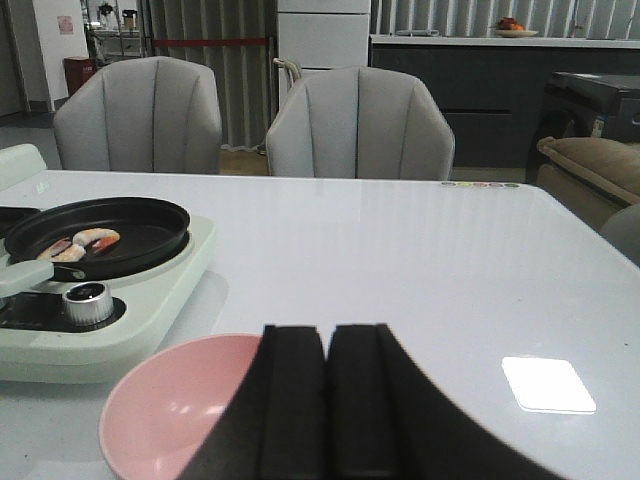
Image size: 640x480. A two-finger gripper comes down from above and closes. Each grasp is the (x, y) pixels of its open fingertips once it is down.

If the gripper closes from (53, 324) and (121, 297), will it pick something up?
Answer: Yes

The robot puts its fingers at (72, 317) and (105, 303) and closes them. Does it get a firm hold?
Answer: No

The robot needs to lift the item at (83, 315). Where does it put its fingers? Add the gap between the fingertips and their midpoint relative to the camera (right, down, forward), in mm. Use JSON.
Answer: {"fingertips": [[47, 317], [127, 301]], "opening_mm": 55, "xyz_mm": [-173, 61, 376]}

